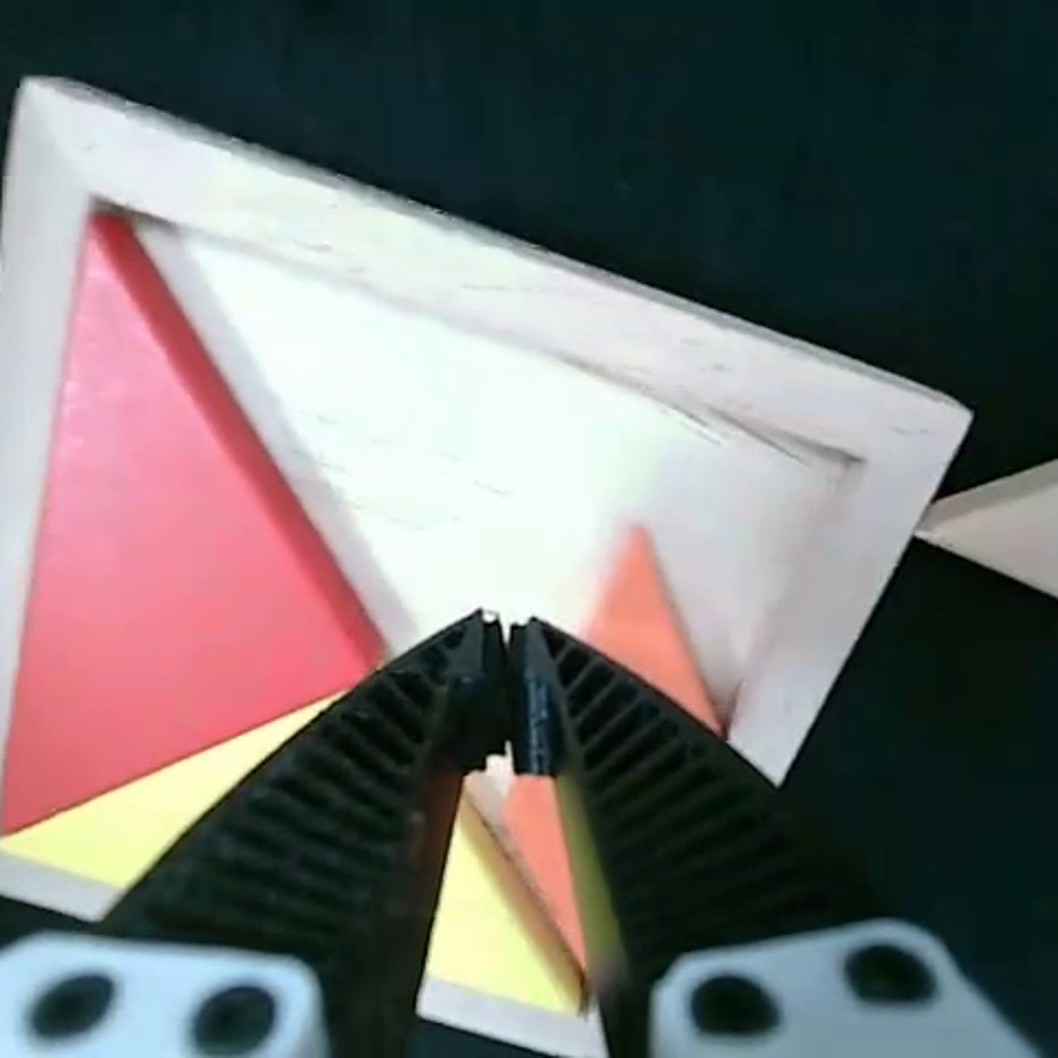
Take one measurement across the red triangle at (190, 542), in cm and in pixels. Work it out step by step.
Physical size ≈ 4.1 cm
Opposite edges: (41, 522), (334, 562)
Size in the image = √((334 - 41)² + (562 - 522)²) = 296 px
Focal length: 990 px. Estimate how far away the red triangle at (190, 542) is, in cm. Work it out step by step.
Distance = focal length × physical size / size in the image = 990 × 4.1 / 296 = 13.7 cm
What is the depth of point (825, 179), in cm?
12.2
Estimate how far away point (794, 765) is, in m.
0.152
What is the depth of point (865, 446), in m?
0.132
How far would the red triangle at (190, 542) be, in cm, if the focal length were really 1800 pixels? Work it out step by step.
Distance = focal length × physical size / size in the image = 1800 × 4.1 / 296 = 24.9 cm
